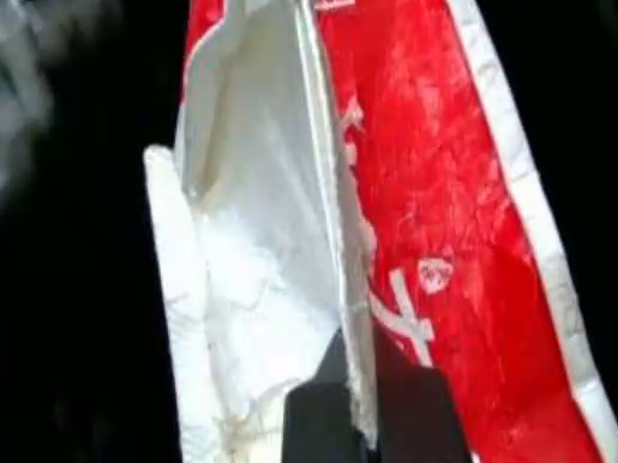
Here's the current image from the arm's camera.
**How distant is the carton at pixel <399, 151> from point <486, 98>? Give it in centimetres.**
2.3 cm

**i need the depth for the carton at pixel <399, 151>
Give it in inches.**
5.4 in

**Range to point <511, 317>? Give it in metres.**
0.127 m

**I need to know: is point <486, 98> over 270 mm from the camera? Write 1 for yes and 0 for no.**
0

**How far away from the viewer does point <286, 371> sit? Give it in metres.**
0.123 m

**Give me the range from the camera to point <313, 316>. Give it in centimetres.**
12.4 cm

